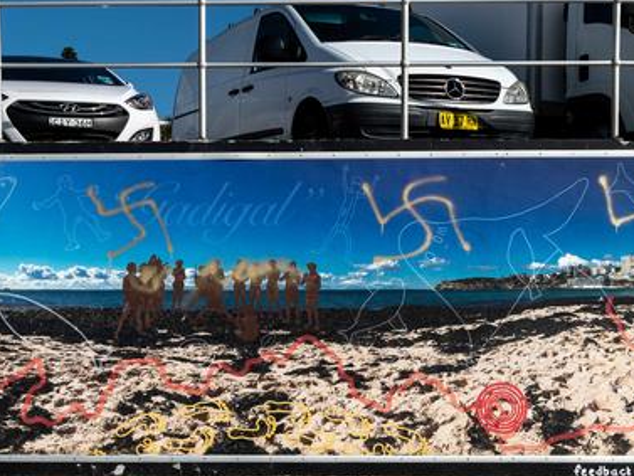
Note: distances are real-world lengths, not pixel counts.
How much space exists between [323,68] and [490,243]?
1.83m

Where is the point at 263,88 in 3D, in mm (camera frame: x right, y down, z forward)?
(-470, -1302, 7654)

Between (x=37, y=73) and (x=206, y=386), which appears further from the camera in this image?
(x=37, y=73)

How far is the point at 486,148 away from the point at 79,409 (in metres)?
3.52

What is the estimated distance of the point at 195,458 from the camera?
246 inches

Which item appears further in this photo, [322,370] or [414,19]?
[414,19]

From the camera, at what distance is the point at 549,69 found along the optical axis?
8319mm

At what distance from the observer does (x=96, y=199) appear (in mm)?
6382

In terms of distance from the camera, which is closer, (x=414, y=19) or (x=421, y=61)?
(x=421, y=61)

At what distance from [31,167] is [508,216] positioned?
3.53 metres

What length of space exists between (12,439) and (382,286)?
9.48 ft

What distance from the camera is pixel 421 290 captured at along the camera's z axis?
6.52m

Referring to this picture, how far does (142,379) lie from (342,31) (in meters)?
3.48

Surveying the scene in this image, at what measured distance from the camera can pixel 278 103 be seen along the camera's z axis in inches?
291

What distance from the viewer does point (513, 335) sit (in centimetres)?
657

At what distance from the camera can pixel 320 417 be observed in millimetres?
6374

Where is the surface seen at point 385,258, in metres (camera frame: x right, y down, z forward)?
(0.50, 0.15, 6.53)

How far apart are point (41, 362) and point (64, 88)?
2.41 m

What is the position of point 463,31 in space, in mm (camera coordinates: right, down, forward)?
(1488, -2120, 9207)

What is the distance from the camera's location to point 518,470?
21.3 ft

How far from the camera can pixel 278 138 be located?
7410 millimetres
